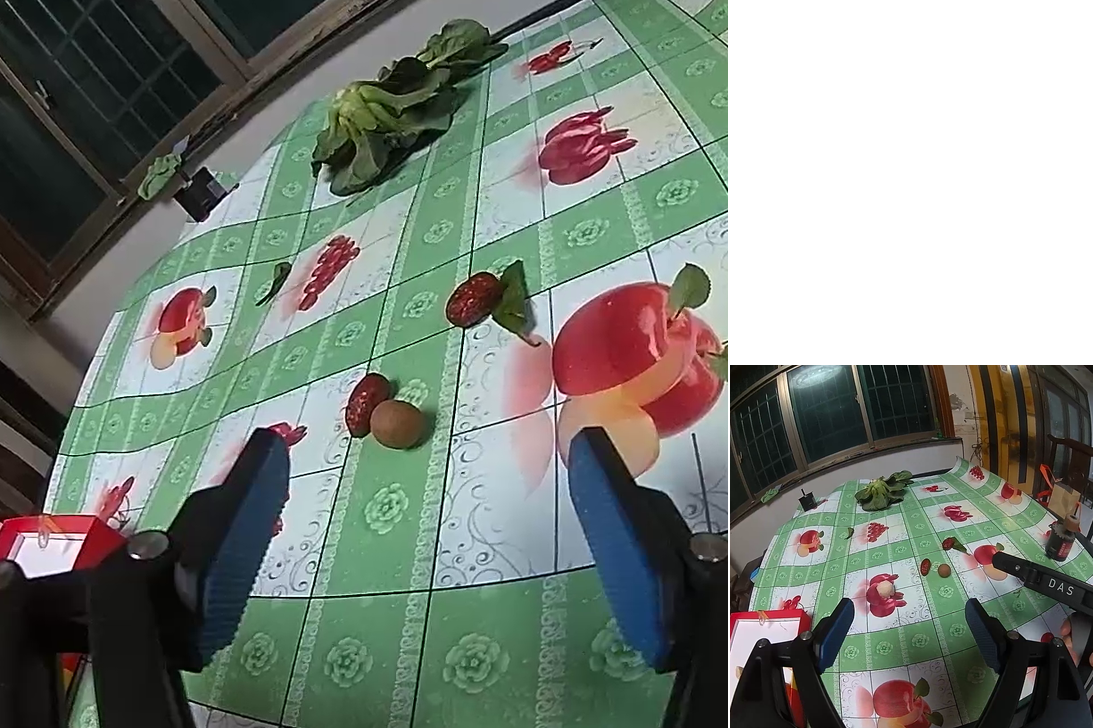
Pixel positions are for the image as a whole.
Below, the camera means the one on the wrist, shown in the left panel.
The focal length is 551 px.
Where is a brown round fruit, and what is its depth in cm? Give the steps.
Location: (395, 424)
Edges: (370, 421), (424, 427)
Span in pixels = sqrt((424 - 370)**2 + (427 - 421)**2) = 54 px
True span ~ 2.3 cm
Distance from the camera = focal length * true span / span in pixels = 551 * 2.3 / 54 = 23.5 cm
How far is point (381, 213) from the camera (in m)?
0.44
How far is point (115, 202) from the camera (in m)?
1.66
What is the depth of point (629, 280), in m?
0.22
